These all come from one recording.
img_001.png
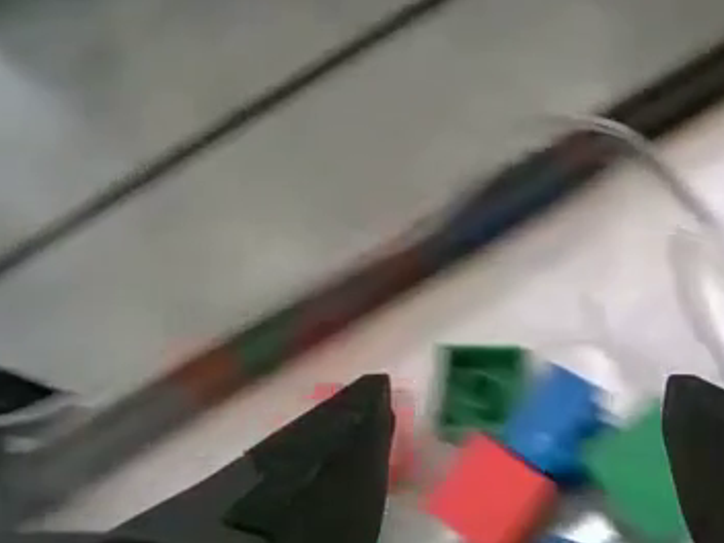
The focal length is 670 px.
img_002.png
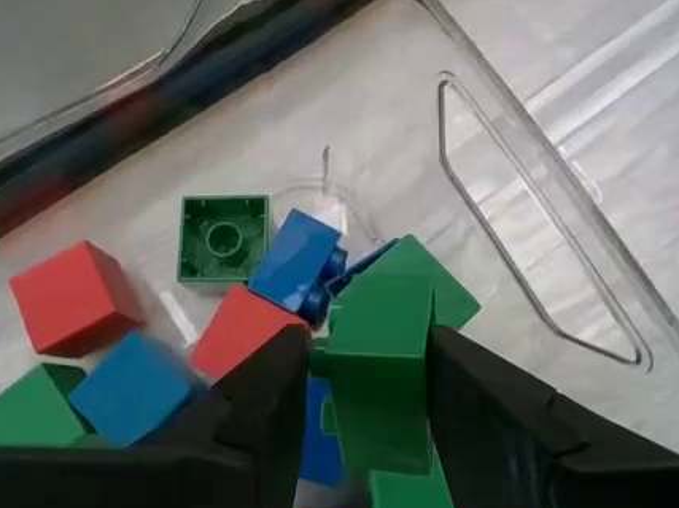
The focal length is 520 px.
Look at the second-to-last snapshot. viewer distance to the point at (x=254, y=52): 1.83 m
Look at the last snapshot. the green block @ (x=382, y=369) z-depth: 0.10 m
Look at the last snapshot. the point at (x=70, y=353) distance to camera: 0.18 m
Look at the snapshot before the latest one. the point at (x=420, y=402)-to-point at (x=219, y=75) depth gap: 1.56 m
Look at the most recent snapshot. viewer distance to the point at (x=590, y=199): 0.22 m
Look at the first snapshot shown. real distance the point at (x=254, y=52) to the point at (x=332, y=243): 0.71 m
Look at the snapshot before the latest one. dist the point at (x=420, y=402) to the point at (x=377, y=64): 1.46 m
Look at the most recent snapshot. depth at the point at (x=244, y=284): 0.18 m
